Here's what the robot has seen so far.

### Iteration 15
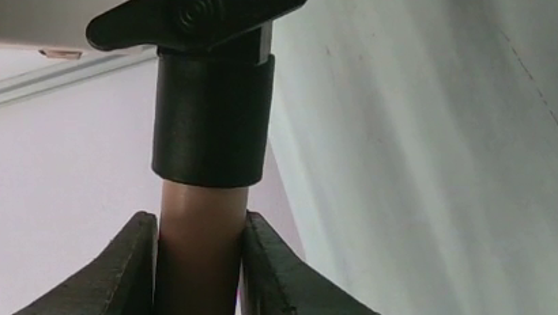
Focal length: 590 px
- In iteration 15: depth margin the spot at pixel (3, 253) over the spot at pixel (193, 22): 71.7 cm
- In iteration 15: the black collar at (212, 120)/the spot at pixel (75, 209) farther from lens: The spot at pixel (75, 209)

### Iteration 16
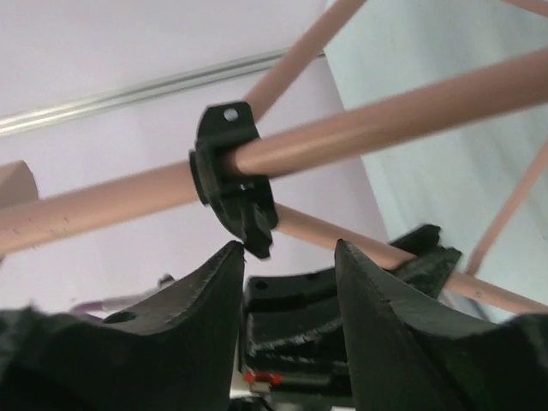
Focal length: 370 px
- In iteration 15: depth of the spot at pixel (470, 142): 18.1 cm

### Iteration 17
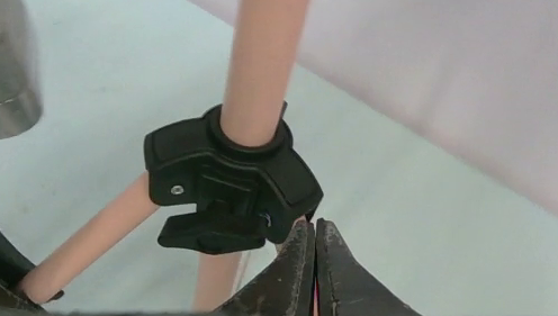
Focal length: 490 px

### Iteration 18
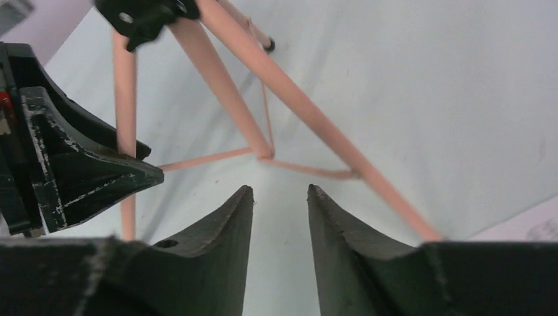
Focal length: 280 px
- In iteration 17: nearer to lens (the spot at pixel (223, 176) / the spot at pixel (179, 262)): The spot at pixel (223, 176)
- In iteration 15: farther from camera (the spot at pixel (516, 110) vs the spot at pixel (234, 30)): The spot at pixel (516, 110)

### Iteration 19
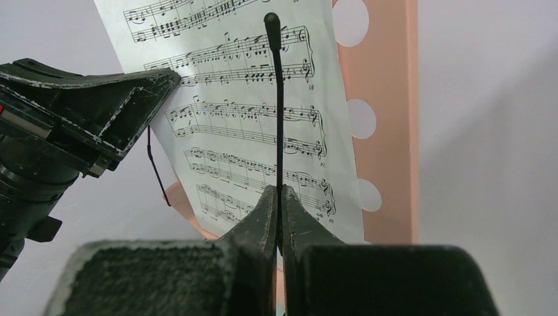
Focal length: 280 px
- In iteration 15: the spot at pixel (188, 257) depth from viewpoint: 12.2 cm
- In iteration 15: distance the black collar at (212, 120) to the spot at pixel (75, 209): 79.1 cm
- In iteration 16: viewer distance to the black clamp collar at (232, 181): 13.9 cm
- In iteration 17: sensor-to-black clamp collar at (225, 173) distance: 16.2 cm
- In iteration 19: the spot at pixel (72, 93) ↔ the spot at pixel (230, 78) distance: 13.3 cm
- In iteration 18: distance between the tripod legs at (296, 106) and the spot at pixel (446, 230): 22.4 cm
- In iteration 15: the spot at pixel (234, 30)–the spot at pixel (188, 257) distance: 4.8 cm
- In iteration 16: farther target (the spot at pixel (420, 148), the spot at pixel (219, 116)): The spot at pixel (420, 148)
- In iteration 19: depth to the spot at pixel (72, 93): 22.2 cm
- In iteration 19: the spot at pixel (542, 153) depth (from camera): 39.1 cm
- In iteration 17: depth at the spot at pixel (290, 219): 15.8 cm
